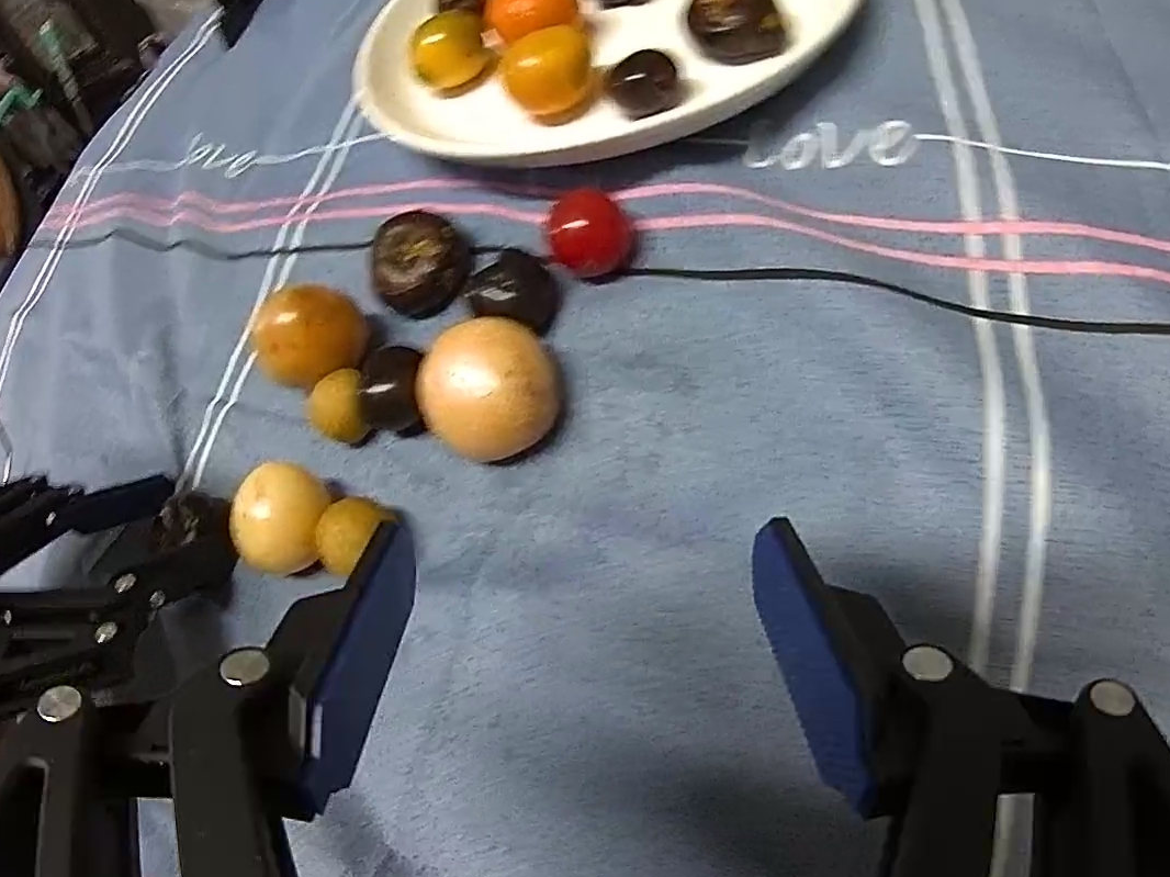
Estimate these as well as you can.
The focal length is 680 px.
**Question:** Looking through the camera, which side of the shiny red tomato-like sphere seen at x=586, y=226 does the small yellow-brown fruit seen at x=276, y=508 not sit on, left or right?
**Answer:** right

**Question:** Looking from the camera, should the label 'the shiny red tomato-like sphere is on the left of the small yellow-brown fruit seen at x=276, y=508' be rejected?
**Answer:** yes

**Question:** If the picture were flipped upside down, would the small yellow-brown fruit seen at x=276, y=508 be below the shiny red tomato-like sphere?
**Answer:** no

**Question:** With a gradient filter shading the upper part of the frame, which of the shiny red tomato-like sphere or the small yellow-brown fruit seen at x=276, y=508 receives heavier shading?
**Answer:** the shiny red tomato-like sphere

